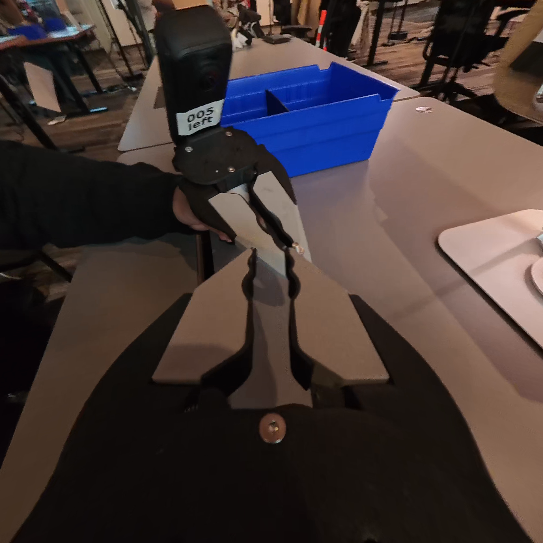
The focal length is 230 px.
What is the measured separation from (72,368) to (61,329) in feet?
0.18

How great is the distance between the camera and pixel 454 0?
1803mm

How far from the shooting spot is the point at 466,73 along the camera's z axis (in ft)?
9.16

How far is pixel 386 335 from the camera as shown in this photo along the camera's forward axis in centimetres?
7.7

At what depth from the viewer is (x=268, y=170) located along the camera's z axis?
206 millimetres

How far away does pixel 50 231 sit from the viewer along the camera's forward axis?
1.026 ft

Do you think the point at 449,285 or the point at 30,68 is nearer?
the point at 449,285

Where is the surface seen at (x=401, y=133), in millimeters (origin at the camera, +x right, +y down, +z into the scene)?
(264, -280, 462)

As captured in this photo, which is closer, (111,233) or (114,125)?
(111,233)

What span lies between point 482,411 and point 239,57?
140.0cm

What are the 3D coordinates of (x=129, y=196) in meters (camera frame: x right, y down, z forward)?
(-0.180, -0.096, 0.289)

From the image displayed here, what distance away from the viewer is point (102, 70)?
4590 mm

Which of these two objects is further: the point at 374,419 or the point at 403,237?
the point at 403,237

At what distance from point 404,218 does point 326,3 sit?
430.8 centimetres

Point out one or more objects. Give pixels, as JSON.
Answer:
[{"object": "bolt", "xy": [297, 247]}]

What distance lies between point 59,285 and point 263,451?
5.642ft

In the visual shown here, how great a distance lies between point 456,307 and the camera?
22.6 cm

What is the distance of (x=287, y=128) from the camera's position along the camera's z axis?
12.51 inches
